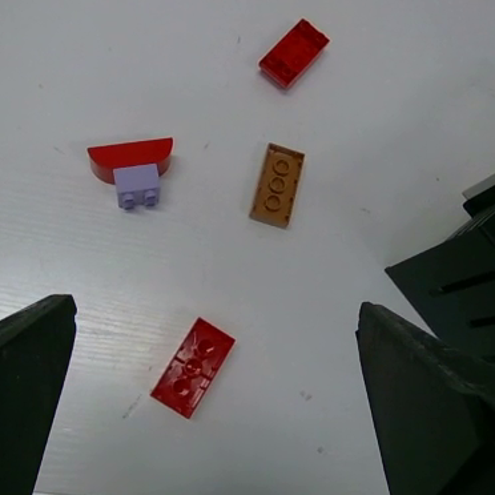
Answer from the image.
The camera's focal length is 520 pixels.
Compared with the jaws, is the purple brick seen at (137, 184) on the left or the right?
left
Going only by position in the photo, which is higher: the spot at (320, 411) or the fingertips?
the fingertips
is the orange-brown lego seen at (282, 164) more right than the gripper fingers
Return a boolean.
true
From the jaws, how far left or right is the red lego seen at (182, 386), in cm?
3.0 centimeters to the left
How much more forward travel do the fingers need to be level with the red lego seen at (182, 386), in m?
about 0.077 meters
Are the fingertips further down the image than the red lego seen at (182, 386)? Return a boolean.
false
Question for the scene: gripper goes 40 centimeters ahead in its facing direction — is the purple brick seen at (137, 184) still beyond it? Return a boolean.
false
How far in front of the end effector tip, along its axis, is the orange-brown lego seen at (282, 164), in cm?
about 24.4 centimeters
